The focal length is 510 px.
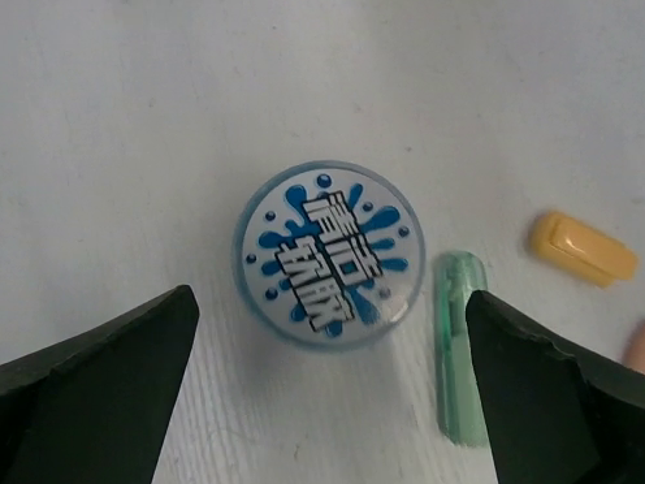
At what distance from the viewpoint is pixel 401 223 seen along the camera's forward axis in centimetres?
17.0

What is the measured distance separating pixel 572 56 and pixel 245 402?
0.23 m

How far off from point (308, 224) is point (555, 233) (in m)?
0.12

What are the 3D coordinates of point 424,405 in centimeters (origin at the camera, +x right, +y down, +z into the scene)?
(4.6, 7.4, 22.8)

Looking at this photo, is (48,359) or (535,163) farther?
(535,163)

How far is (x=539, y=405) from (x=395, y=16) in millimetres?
215

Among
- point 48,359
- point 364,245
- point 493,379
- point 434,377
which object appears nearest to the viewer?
point 48,359

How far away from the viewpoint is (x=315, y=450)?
0.22m

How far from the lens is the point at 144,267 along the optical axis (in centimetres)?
23.4

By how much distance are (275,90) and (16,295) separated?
0.489ft

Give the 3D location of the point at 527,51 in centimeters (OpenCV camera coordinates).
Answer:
(10.4, -9.7, 25.2)

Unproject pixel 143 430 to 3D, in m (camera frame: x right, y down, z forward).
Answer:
(-0.040, 0.042, 0.116)

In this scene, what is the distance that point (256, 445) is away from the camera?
0.22 meters

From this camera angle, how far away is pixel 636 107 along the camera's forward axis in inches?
9.83

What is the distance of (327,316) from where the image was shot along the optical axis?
165mm

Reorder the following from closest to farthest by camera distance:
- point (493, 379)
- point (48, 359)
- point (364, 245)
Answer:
point (48, 359) < point (493, 379) < point (364, 245)

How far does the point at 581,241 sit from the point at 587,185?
3.6 cm

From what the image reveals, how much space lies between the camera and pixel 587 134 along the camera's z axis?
0.25m

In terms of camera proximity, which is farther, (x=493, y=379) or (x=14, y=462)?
(x=493, y=379)

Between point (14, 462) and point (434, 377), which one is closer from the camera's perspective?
point (14, 462)

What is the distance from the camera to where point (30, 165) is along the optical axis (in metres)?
0.24

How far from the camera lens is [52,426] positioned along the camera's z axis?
0.08 metres

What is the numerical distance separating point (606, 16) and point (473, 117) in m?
0.09
